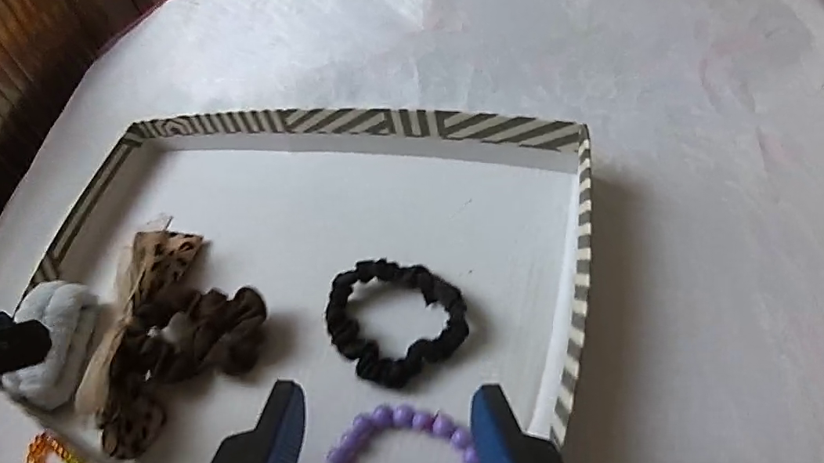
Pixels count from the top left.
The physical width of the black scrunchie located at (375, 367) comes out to fifty-nine millimetres.
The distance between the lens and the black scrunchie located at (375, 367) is two hundred nine millimetres.
